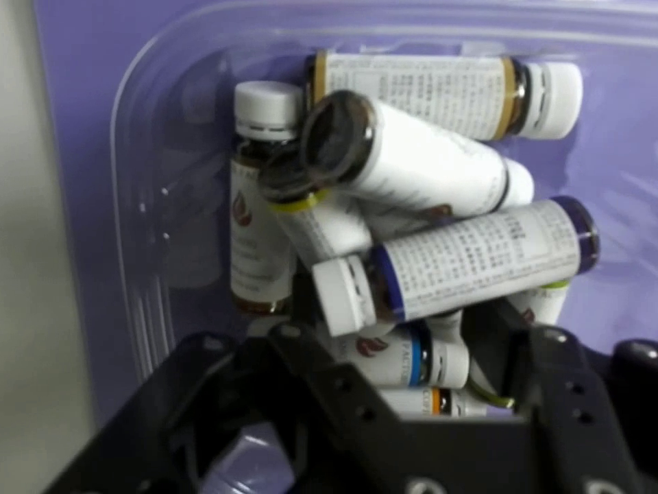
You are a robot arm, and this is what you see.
1. In terms of distance from the camera, does the blue-banded bottle near (385, 360) exceed the spot at pixel (415, 123)? (Y/N)
Y.
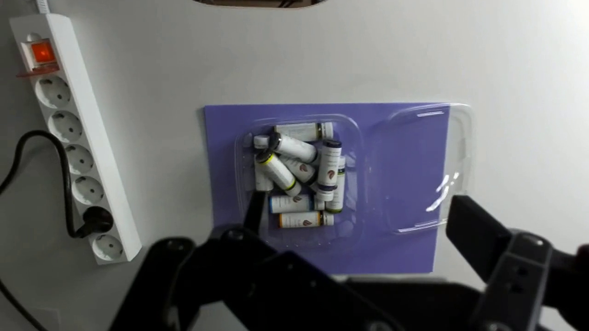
2. In terms of distance from the camera, does the spot at pixel (545, 228) exceed the spot at pixel (288, 159)? (Y/N)
Y.
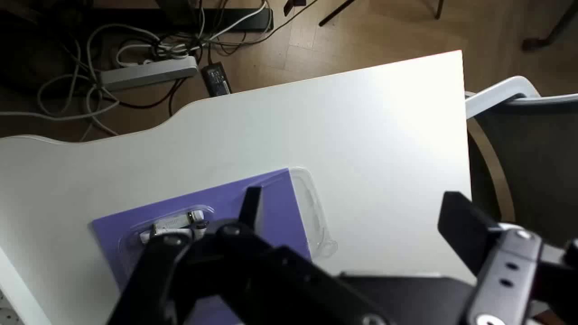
3. In terms of distance from the camera, does the spot at pixel (30, 180) exceed the chair near (501, 97)? (Y/N)
N.
